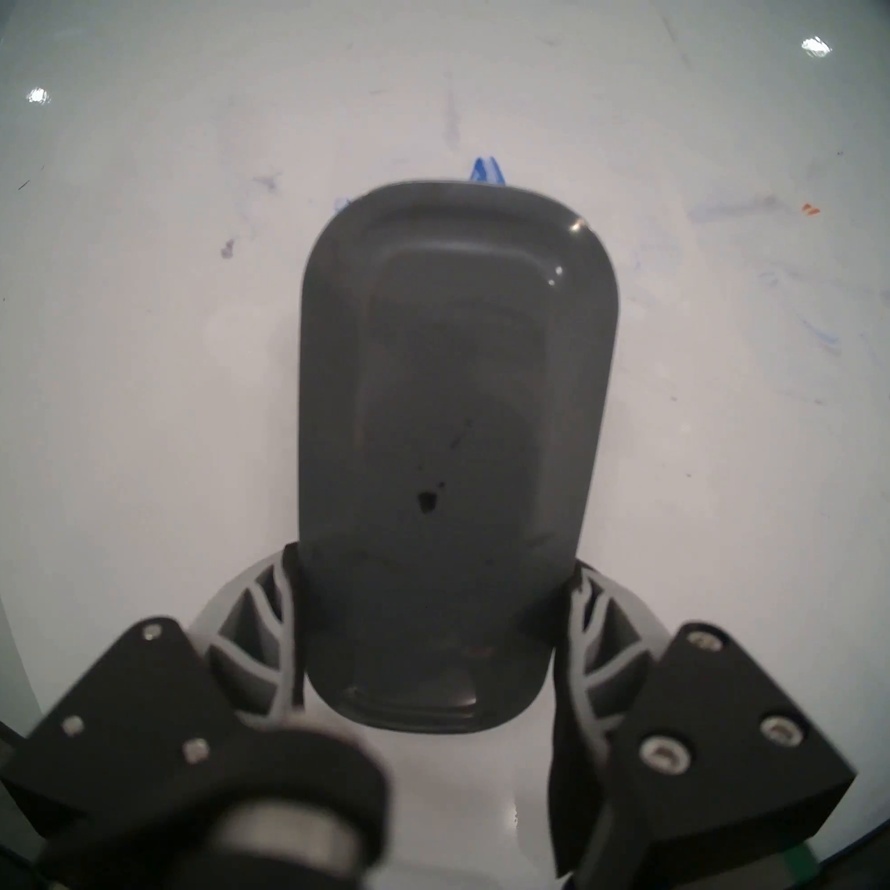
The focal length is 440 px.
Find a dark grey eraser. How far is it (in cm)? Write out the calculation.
Location: (457, 435)
Endpoints: (298, 452), (594, 462)
Size in pixels = √((594 - 298)² + (462 - 452)²) = 296 px
Actual size ≈ 6.3 cm
Distance = focal length · actual size / size in pixels = 440 · 6.3 / 296 = 9.4 cm
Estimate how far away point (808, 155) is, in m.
0.08
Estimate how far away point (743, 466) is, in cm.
10.2
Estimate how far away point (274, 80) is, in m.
0.09
